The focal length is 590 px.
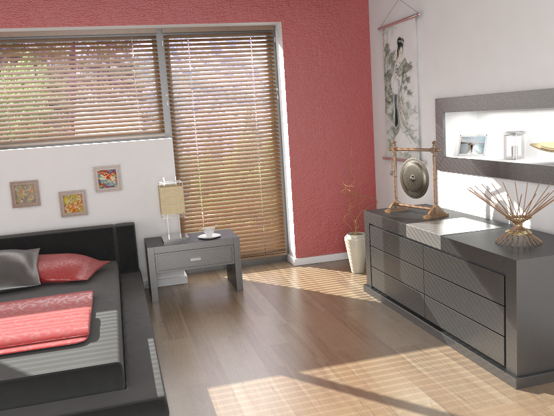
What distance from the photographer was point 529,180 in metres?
3.36

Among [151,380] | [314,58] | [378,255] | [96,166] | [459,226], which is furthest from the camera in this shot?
[314,58]

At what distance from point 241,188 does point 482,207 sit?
218 centimetres

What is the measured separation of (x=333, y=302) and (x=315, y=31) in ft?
7.69

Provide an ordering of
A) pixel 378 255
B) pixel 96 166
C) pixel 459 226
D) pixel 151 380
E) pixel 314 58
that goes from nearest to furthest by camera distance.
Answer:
pixel 151 380 < pixel 459 226 < pixel 378 255 < pixel 96 166 < pixel 314 58

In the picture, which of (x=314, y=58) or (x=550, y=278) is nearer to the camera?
(x=550, y=278)

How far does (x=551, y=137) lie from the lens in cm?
354

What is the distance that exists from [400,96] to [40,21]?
284 centimetres

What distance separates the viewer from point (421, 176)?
3924 millimetres

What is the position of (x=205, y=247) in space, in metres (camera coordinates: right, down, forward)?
(-0.54, 0.30, 4.51)

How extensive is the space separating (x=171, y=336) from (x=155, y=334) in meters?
0.12

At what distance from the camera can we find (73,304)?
3383 millimetres

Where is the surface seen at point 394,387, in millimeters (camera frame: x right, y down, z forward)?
(565, 859, 2853)

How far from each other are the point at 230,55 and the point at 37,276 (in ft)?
7.95

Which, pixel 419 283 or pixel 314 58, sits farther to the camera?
pixel 314 58

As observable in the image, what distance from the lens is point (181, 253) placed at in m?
4.47

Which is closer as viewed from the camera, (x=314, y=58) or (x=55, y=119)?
(x=55, y=119)

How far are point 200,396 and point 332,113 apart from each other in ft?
9.92

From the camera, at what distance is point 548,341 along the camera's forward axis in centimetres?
279

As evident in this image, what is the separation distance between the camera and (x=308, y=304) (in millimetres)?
4190

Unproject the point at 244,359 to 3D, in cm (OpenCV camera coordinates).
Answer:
(-18, 84, 330)

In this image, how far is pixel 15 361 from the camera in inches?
105

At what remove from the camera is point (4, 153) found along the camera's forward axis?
4.46 metres
